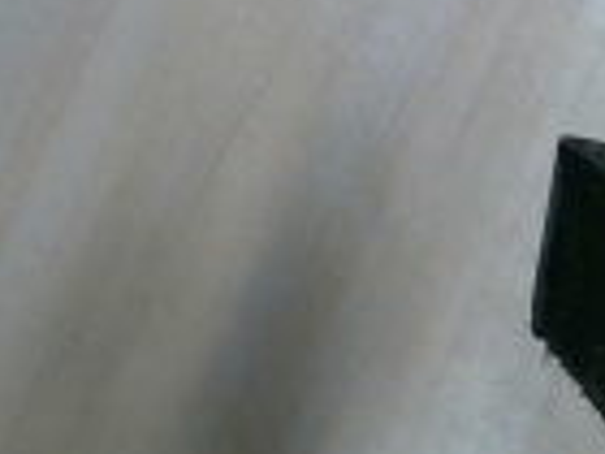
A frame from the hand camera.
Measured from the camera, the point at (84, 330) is 13.8 centimetres away.
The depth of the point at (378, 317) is 14.4 centimetres.
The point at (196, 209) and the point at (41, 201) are 2.4 centimetres apart.
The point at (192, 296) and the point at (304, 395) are 2.2 centimetres apart.
